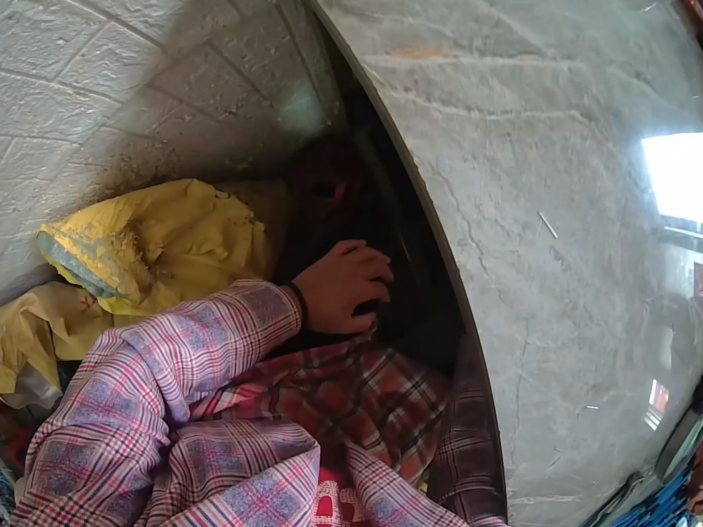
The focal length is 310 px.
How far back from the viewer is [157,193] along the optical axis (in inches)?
16.52

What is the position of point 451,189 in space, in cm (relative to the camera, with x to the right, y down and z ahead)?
(4.8, -3.5, 14.1)

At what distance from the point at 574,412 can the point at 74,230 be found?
0.584 m

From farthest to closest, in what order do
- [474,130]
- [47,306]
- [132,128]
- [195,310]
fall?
[47,306] → [132,128] → [195,310] → [474,130]

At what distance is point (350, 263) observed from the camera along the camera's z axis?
1.285 ft

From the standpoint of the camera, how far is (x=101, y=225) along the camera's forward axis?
0.334m

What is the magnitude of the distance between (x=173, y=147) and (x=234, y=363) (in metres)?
0.358

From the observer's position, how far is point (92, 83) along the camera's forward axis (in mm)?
175

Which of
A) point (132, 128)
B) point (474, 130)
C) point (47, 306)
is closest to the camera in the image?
point (474, 130)

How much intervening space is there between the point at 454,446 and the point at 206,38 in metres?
0.494

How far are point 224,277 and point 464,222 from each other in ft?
1.857

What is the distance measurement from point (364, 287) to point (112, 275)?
1.214 ft

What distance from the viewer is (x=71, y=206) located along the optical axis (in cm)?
35.6

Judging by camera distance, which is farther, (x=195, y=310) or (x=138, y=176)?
(x=138, y=176)

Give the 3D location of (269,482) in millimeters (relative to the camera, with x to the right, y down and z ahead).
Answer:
(-45, 134, 152)

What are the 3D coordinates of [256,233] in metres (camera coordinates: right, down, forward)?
(-0.193, -0.062, 0.620)

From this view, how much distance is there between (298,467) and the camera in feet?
0.581

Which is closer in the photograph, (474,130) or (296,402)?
(474,130)

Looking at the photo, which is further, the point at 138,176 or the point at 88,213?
the point at 138,176

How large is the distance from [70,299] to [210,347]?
617 millimetres

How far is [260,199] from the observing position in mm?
696

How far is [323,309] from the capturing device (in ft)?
1.192

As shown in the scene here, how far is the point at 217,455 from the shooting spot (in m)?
0.169
